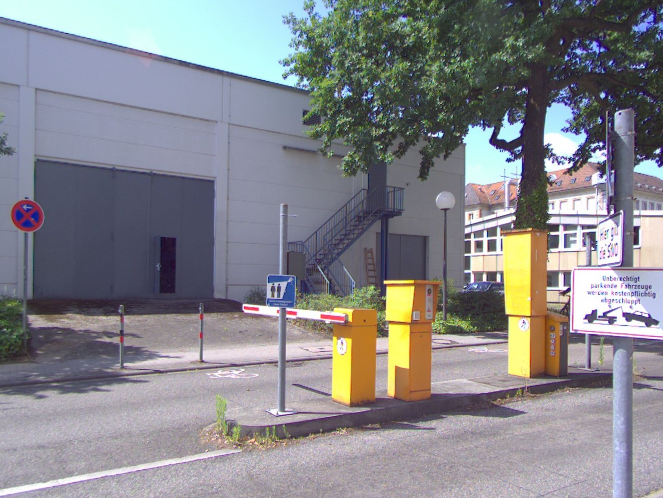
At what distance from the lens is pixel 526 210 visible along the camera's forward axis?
53.4 feet

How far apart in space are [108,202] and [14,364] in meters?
8.95

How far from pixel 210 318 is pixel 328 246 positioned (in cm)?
825

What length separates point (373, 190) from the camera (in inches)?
871

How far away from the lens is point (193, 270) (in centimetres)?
1763

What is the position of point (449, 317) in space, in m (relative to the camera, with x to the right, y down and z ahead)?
(3.50, 2.00, 15.29)

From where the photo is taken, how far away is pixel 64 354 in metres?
8.94

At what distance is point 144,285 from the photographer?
16618 millimetres

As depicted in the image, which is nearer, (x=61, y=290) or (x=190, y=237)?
(x=61, y=290)

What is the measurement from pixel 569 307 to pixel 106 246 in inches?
630

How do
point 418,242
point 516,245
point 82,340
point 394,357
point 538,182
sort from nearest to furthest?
point 394,357, point 516,245, point 82,340, point 538,182, point 418,242

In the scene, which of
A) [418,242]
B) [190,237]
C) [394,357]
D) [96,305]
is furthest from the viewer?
[418,242]

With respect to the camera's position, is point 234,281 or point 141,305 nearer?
point 141,305

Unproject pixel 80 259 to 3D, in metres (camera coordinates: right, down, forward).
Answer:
(-8.03, 0.30, 15.55)

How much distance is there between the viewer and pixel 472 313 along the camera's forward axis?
52.3 feet

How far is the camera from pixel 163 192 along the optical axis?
17.1 meters

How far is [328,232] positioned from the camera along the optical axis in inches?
823

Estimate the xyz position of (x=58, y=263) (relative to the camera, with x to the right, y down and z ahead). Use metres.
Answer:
(-8.52, 0.43, 15.13)

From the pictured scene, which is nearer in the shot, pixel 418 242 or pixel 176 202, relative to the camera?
pixel 176 202

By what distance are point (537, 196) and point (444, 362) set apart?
9125 mm

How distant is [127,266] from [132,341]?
22.3 feet

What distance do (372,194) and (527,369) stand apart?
15186mm

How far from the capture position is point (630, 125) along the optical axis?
249 cm
